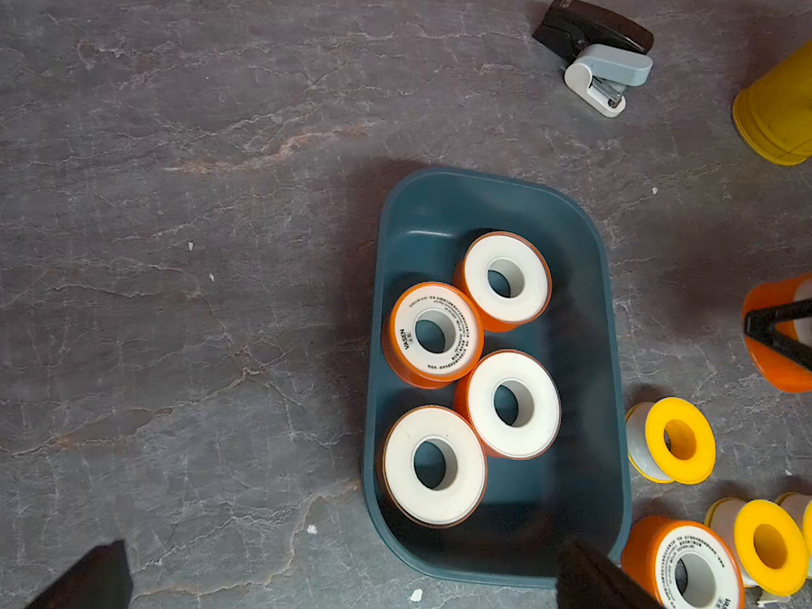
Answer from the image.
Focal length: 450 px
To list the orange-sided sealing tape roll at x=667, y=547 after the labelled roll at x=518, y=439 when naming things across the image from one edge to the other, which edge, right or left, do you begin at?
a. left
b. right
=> a
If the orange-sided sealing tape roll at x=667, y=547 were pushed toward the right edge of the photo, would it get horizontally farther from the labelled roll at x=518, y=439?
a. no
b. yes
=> b
